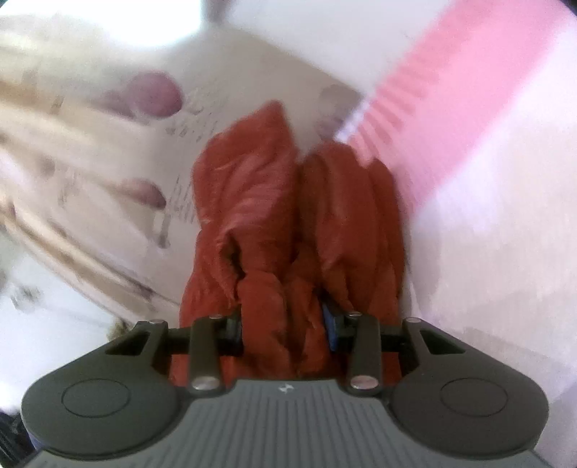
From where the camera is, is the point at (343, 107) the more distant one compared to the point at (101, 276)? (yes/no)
no
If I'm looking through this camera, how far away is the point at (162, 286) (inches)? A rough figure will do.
37 inches
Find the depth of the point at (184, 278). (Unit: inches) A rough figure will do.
36 inches
